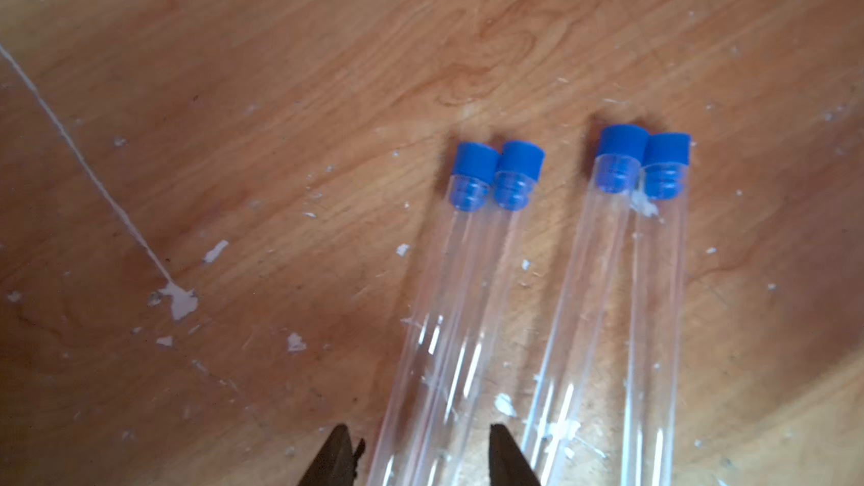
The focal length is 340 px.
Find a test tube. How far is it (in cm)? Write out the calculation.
Position in the image: (659, 222)
Endpoints: (630, 347), (679, 350)
Span in pixels = sqrt((679 - 630)^2 + (350 - 347)^2) = 49 px
Physical span: about 1.9 cm
Distance = focal length * physical span / span in pixels = 340 * 1.9 / 49 = 13.2 cm
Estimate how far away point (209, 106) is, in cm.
12.9
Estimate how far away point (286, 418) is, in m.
0.12
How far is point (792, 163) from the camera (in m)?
0.14
